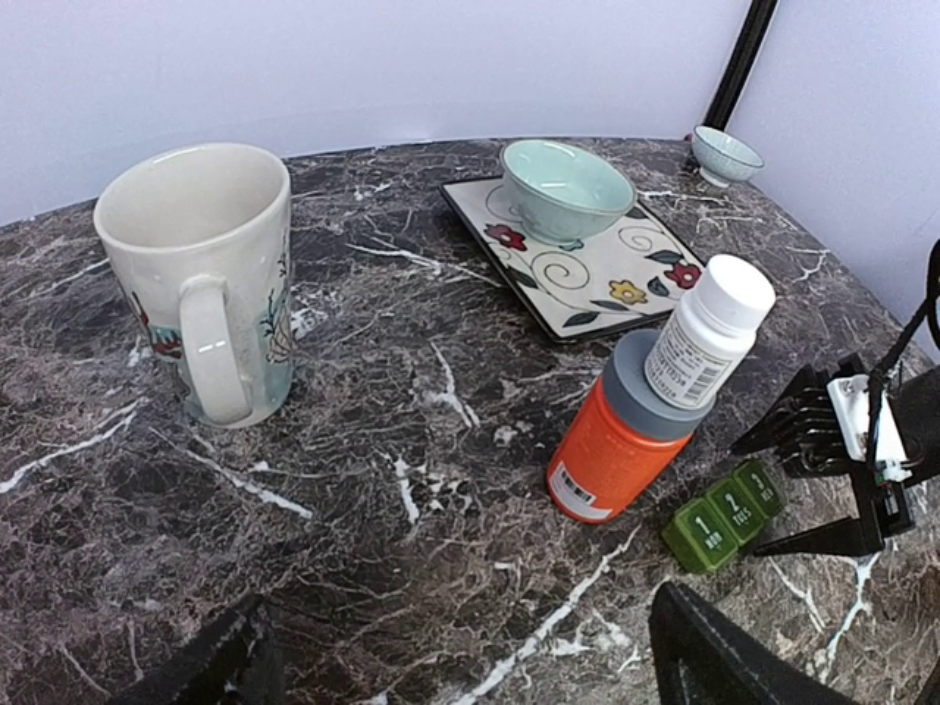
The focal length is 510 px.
After spinning the image half a turn, is the orange pill bottle at 627,434 on the left-hand side?

Yes

In the camera image, if the gripper moves a little to the left, is it moving away from or toward the white bottle at 710,334?

Away from

